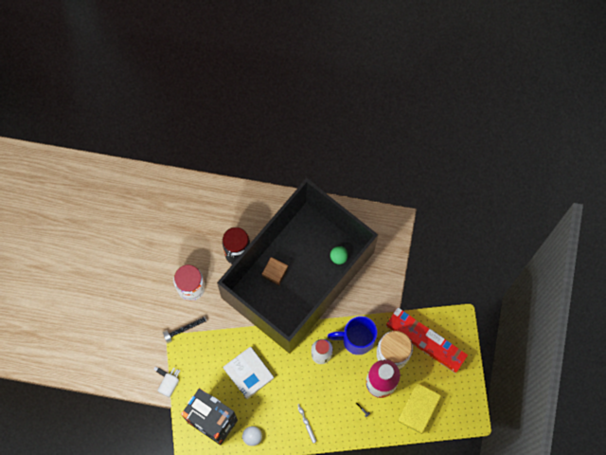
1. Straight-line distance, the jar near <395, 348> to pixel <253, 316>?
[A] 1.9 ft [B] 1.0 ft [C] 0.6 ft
B
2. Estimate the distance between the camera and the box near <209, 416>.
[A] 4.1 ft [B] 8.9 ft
B
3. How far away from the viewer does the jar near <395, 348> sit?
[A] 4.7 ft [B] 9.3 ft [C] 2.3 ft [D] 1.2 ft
B
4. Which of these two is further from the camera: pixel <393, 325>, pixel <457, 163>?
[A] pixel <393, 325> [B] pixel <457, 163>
B
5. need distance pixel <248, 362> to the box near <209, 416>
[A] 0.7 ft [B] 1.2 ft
A
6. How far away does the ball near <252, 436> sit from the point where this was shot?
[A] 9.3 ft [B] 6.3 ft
A
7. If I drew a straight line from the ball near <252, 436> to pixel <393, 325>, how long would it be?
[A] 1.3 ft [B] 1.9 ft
A
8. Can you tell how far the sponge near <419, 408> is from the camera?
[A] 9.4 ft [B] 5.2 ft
A
